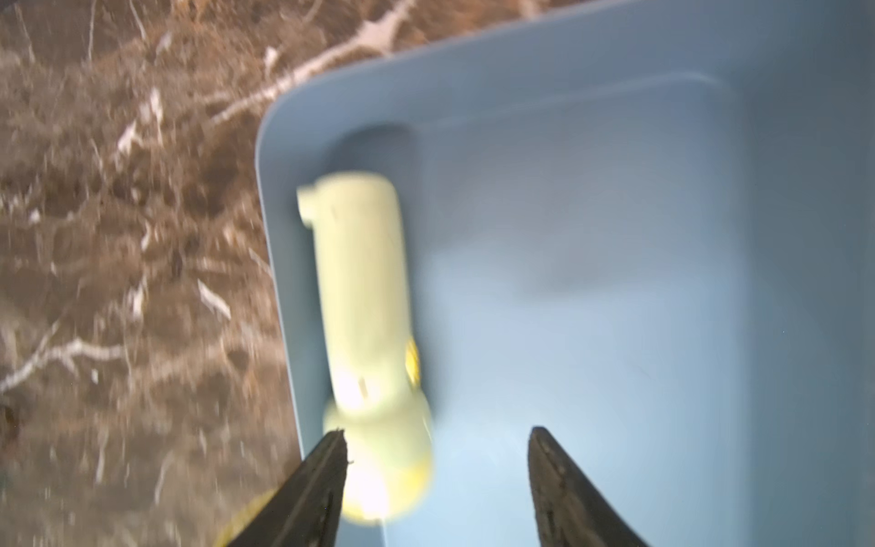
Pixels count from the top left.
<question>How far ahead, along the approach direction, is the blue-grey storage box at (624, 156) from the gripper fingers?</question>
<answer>6.7 cm</answer>
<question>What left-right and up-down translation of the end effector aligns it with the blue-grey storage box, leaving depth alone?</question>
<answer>Right by 7.4 cm / up by 7.2 cm</answer>
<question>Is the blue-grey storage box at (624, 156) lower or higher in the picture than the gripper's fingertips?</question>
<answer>Higher</answer>
